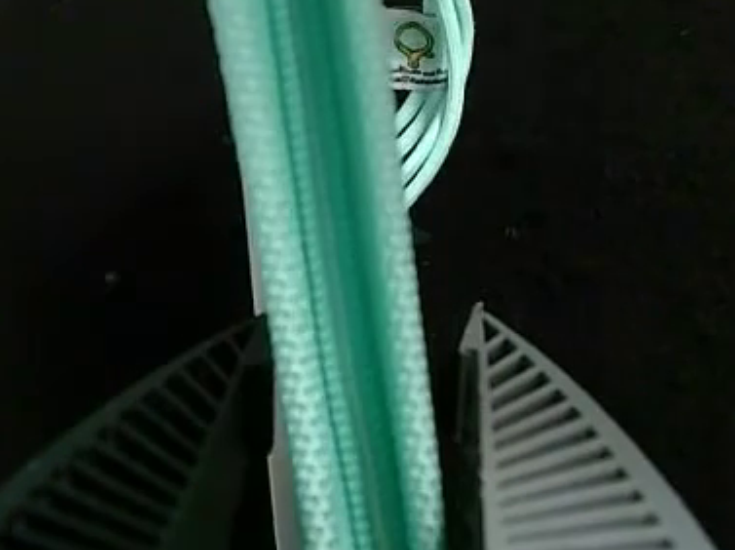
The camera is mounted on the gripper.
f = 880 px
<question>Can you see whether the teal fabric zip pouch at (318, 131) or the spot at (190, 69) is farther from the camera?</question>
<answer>spot at (190, 69)</answer>
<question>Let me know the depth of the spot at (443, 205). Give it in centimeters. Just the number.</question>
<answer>26.8</answer>
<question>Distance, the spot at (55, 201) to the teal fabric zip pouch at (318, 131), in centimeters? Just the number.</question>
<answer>22.6</answer>
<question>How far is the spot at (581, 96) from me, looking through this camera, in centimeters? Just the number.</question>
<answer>27.0</answer>
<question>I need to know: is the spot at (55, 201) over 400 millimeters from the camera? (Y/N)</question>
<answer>N.</answer>
